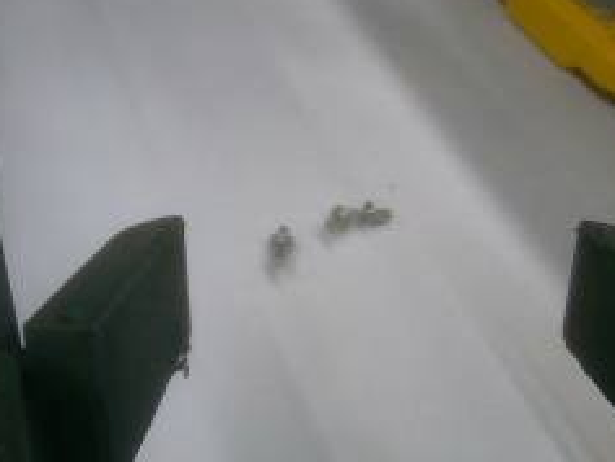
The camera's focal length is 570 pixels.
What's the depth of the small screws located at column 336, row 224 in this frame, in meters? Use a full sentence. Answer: Looking through the camera, the small screws located at column 336, row 224 is about 0.216 meters away.
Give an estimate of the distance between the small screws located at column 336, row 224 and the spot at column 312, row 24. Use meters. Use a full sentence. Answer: The distance of the small screws located at column 336, row 224 from the spot at column 312, row 24 is about 0.125 meters.
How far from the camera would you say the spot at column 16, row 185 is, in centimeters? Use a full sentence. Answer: The range from the camera to the spot at column 16, row 185 is 20.8 centimeters.
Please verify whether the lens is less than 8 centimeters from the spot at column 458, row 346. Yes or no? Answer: no
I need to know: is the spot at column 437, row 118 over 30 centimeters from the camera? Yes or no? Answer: no
